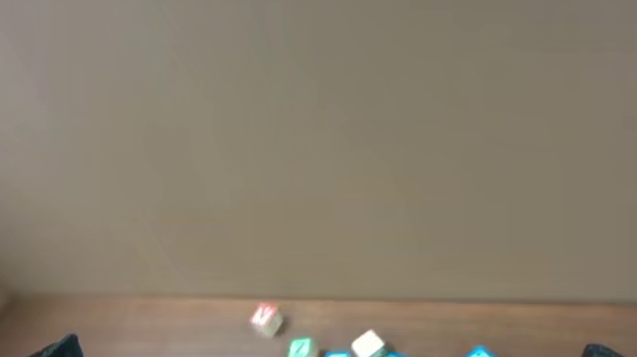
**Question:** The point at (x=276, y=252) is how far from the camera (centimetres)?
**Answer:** The depth is 70.1 cm.

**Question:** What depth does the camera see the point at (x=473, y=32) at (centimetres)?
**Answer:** The depth is 42.3 cm.

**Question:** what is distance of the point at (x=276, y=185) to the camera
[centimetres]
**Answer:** It's about 61.1 cm away.

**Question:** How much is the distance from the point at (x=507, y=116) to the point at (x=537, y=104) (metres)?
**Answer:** It comes to 0.028 m.

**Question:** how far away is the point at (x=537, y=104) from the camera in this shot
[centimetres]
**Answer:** The camera is 45.3 cm from the point at (x=537, y=104).

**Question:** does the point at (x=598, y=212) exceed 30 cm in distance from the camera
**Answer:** yep

